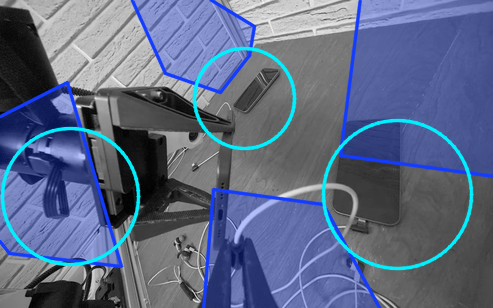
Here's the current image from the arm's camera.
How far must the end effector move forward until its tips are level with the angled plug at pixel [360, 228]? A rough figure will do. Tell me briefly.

Roughly 86 millimetres ahead of the tips.

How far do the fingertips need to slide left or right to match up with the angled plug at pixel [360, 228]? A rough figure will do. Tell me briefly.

Just about 147 millimetres right.

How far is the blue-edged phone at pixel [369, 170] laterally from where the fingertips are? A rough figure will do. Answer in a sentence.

That's 177 millimetres right.

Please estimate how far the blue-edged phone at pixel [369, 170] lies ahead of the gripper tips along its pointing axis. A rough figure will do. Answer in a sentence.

That'd be 138 millimetres.

